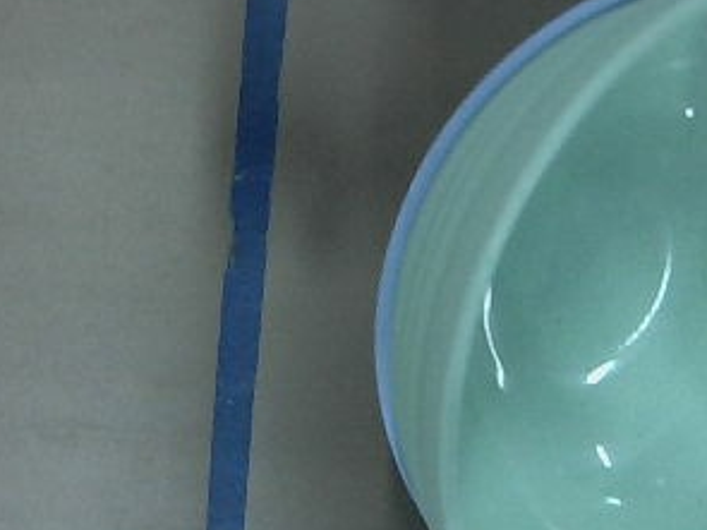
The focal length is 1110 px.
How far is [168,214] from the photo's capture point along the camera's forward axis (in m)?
0.28

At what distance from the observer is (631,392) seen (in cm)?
28.5

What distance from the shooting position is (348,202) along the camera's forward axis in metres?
0.28

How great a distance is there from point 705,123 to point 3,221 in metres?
0.17

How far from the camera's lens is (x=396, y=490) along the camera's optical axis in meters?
0.30

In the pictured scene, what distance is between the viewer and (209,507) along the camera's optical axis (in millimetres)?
298

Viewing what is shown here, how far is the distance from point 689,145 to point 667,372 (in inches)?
2.33

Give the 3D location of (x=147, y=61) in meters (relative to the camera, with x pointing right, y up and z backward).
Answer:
(-0.050, 0.050, -0.269)

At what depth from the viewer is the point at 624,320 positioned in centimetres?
28.2

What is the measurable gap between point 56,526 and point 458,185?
15.7 centimetres

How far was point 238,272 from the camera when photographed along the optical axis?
0.928ft

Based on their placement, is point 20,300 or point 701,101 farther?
point 20,300

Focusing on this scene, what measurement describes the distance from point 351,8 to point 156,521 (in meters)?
0.14

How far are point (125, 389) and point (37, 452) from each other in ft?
0.09

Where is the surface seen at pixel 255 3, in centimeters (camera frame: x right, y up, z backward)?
(-2.4, 6.4, -26.7)

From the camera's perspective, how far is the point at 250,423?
293mm

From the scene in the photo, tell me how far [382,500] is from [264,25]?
128mm

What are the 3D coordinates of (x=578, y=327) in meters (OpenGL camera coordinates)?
(0.057, -0.016, -0.280)

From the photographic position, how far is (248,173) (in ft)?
0.91
